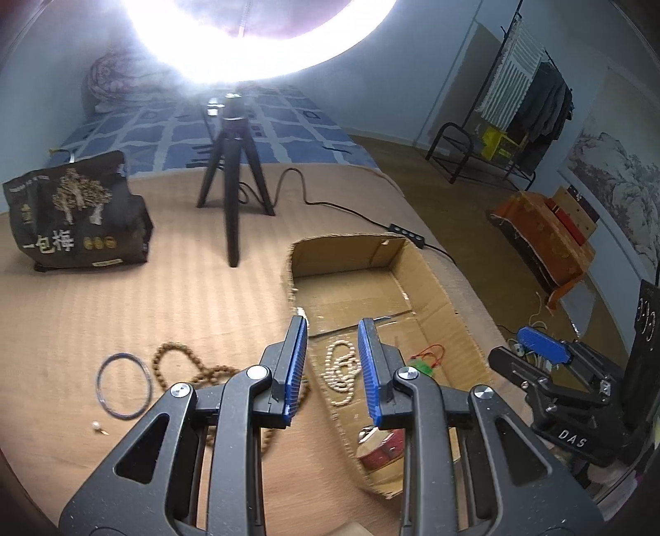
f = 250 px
Which object has the greater depth, point x=406, y=268 or point x=405, y=174? Reply in plain English. Answer: Point x=405, y=174 lies farther out.
the depth at point x=435, y=395 (centimeters)? Roughly is fine. Reply in plain English. Answer: 7 cm.
depth from camera for point x=267, y=204
Use centimeters. Roughly is fine. Reply in plain English. Answer: 37 cm.
which is deeper point x=237, y=311 or point x=317, y=130
Reply in plain English. Answer: Point x=317, y=130.
